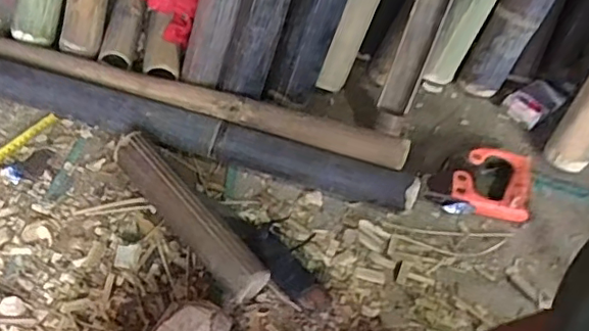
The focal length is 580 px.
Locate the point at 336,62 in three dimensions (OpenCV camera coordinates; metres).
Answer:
(0.059, -0.157, 0.930)

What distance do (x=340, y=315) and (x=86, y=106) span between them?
0.438m

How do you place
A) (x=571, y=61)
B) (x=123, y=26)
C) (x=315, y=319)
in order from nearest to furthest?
1. (x=315, y=319)
2. (x=123, y=26)
3. (x=571, y=61)

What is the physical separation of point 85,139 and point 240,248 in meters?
0.294

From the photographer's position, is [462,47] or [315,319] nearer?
[315,319]

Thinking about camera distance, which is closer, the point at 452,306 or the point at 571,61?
the point at 452,306

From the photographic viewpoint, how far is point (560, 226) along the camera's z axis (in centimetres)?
86.8

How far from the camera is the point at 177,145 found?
2.613 feet

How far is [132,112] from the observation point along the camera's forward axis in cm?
77.7

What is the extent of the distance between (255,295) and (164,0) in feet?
1.616

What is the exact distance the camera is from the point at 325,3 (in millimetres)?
854

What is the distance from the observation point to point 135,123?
0.782 metres

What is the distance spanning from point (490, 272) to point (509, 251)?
0.047 meters

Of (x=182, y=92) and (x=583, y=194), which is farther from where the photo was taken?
(x=583, y=194)

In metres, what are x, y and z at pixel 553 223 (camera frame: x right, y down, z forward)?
(0.344, 0.081, 0.867)

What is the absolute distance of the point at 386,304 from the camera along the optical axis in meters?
0.741

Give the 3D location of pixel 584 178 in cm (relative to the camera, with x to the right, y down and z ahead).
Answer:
(42.5, 2.2, 97.0)

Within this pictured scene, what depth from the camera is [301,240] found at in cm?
77.2

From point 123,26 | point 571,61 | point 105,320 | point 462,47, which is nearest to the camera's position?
point 105,320

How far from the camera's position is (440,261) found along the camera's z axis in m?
0.798

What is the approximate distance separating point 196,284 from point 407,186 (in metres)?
0.306

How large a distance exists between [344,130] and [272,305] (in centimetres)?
25.8

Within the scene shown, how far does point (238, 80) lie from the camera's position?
2.767 ft
